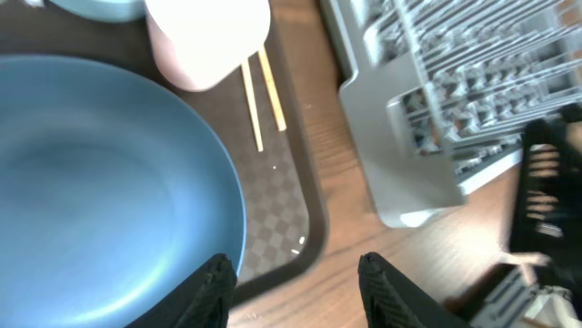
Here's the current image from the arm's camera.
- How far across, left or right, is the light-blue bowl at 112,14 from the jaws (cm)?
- 13.6cm to the left
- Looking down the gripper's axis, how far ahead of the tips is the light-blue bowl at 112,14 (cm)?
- about 17.6cm
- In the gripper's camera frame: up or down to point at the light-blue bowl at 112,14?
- up
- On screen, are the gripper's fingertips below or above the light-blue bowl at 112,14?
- below
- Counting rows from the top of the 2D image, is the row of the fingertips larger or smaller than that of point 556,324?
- smaller
